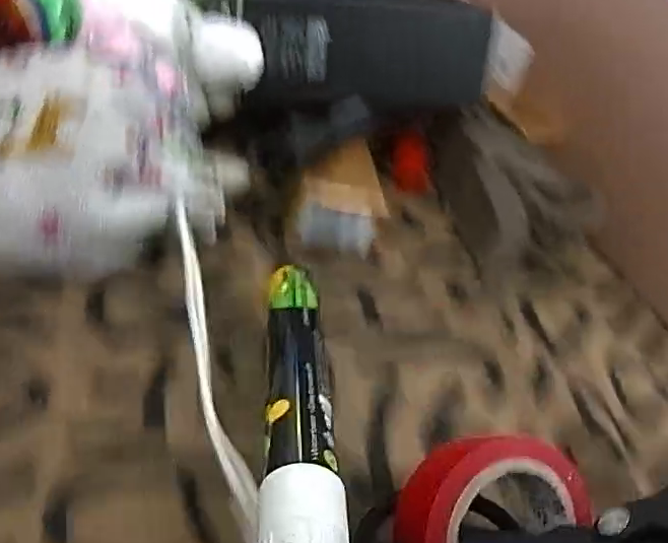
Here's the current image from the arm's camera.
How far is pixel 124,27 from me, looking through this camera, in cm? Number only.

25.4

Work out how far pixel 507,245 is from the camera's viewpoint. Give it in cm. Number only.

26.4

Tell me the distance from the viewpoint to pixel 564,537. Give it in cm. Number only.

15.3

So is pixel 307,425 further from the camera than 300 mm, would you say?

No.

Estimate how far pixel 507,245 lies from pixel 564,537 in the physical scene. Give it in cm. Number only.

12.9

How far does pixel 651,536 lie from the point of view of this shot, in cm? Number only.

14.1

